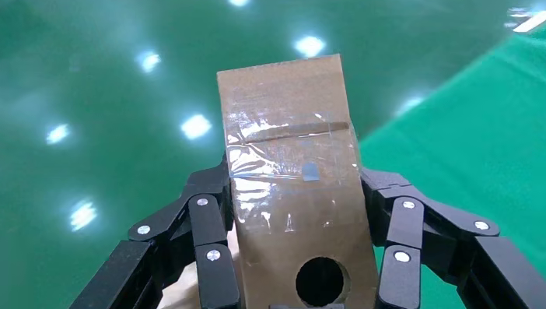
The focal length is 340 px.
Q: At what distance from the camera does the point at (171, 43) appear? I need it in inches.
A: 32.8 inches or so.
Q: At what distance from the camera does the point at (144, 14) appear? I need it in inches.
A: 35.3 inches or so.
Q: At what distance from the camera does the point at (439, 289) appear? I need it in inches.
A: 20.2 inches or so.
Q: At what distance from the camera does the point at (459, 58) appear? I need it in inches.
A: 25.5 inches or so.
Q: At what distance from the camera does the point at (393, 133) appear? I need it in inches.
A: 24.7 inches or so.
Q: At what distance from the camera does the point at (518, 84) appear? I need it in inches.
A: 24.1 inches or so.
